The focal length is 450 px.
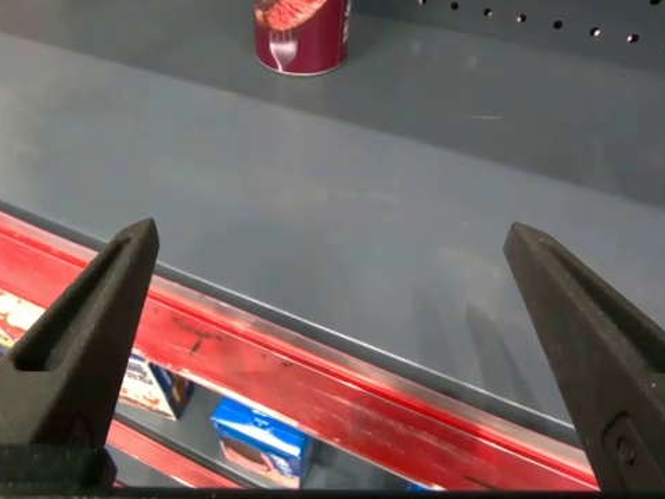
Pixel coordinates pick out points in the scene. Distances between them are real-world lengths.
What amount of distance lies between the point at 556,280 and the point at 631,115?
7.62 inches

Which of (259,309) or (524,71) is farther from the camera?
(524,71)

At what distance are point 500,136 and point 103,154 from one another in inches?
7.82

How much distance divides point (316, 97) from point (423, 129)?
0.202 ft

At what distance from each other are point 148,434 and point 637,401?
531 mm

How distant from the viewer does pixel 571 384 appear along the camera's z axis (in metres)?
0.097

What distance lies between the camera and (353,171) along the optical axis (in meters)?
0.215

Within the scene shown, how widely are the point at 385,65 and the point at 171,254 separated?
0.562 feet

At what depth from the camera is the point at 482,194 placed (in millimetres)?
208

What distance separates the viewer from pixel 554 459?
0.141 meters

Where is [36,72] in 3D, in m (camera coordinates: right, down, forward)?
(-0.175, -0.105, 0.255)

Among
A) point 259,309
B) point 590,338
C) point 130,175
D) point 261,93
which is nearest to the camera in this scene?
point 590,338

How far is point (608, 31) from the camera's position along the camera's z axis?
313 millimetres

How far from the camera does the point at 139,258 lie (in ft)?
0.336

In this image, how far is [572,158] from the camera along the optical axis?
0.223 m

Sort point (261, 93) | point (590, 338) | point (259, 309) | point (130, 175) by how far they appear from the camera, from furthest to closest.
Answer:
point (261, 93), point (130, 175), point (259, 309), point (590, 338)

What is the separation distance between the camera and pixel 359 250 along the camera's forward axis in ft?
0.612

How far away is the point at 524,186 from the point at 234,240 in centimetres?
13.2

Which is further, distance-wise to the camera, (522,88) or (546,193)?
(522,88)

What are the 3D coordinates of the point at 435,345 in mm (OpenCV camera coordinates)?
(36, 34, 161)

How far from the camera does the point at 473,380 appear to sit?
154 millimetres

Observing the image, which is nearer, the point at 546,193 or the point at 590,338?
the point at 590,338

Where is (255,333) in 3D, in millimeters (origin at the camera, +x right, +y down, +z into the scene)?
(-28, 30, 163)
